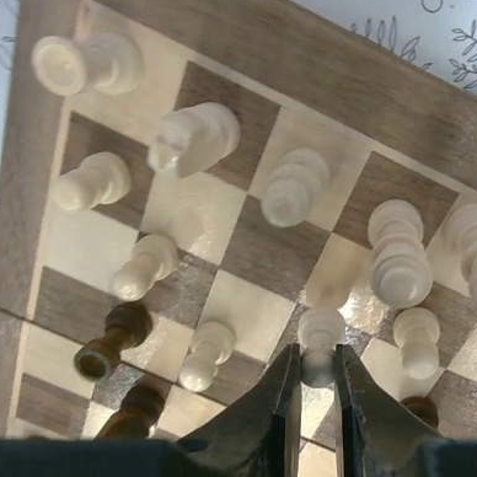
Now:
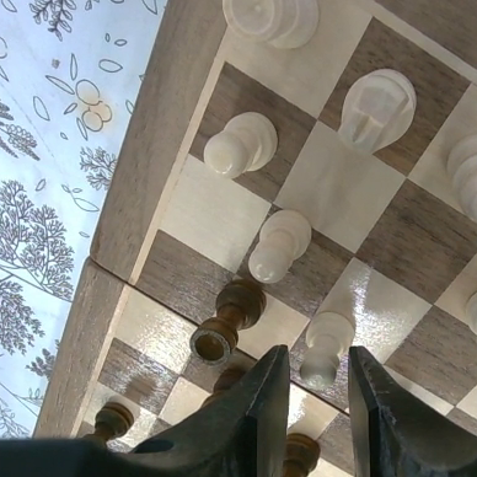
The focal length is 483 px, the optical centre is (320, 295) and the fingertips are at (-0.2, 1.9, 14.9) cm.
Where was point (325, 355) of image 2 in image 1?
[205, 360]
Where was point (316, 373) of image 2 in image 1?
[197, 376]
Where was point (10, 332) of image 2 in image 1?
out of view
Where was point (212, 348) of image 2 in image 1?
[95, 367]
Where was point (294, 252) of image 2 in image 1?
[159, 271]
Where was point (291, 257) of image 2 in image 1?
[156, 275]
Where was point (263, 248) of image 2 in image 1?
[128, 271]
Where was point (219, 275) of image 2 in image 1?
[106, 301]
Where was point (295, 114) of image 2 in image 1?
[140, 150]
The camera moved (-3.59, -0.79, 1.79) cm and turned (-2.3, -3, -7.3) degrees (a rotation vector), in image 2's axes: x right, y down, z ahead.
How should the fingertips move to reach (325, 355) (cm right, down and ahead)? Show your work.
In image 1: (205, 360)
Lens distortion: small
Corrected for the turn = (205, 360) rotated by (2.3, 3, 7.3) degrees = (226, 326)
Disparity in x = 226 − 325 = -99 px
Pixels from centre = 226 − 320 = -94 px
Depth = (focal length × move right − pixels from centre × move ahead) / disparity = (483 × (-3.59) − (-94) × 1.79) / (-99) = (-1733.97 − (-168.26)) / (-99) = -1565.71 / (-99) = 15.8 cm
Right of the camera = (x − centre x) × depth / focal length = (325 − 320) × 15.8 / 483 = 0.2 cm
Down from the camera = (y − centre y) × depth / focal length = (355 − 295) × 15.8 / 483 = 2.0 cm
Offset = (right, down, depth) − fingertips = (0.2, 2.0, 15.8) − (-0.2, 1.9, 14.9) = (0.4, 0.1, 0.9) cm
Between the fingers? maybe
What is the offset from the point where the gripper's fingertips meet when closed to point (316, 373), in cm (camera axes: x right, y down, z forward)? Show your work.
In image 1: (197, 376)
Lens distortion: small
Corrected for the turn = (197, 376) rotated by (2.3, 3, 7.3) degrees = (216, 341)
Disparity in x = 216 − 316 = -100 px
Pixels from centre = 216 − 320 = -104 px
Depth = (focal length × move right − pixels from centre × move ahead) / disparity = (483 × (-3.59) − (-104) × 1.79) / (-100) = (-1733.97 − (-186.16)) / (-100) = -1547.81 / (-100) = 15.5 cm
Right of the camera = (x − centre x) × depth / focal length = (316 − 320) × 15.5 / 483 = -0.1 cm
Down from the camera = (y − centre y) × depth / focal length = (373 − 295) × 15.5 / 483 = 2.5 cm
Offset = (right, down, depth) − fingertips = (-0.1, 2.5, 15.5) − (-0.2, 1.9, 14.9) = (0.1, 0.6, 0.6) cm
Between the fingers? yes
